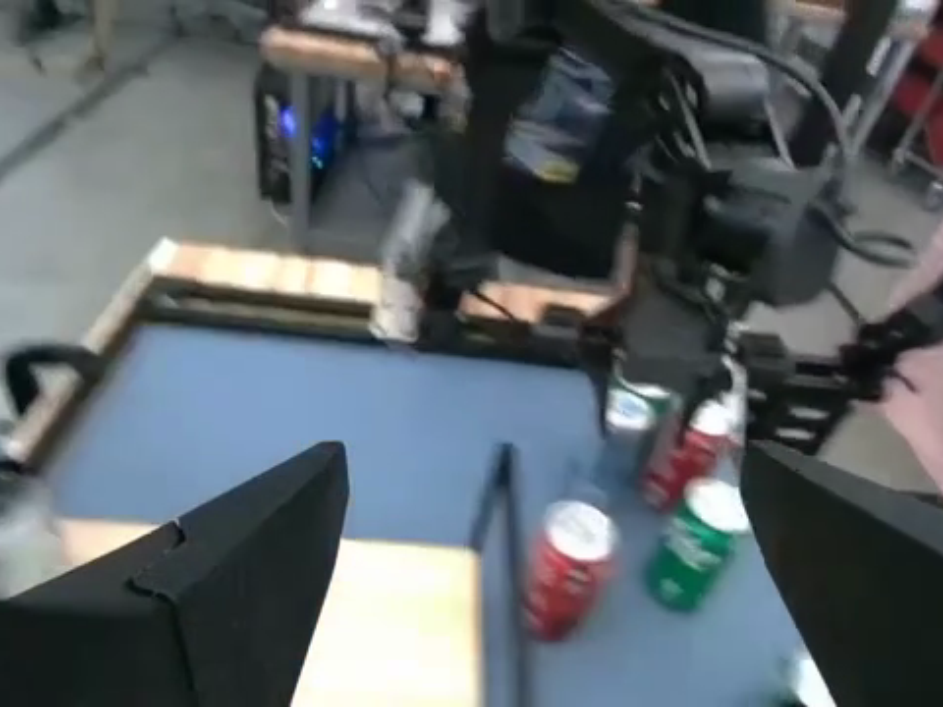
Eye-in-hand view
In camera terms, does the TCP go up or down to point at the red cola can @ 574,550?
Down.
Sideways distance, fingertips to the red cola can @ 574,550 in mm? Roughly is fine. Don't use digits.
Right fifty-six millimetres.
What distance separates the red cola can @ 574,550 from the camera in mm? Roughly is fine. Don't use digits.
Four hundred eighty-nine millimetres.
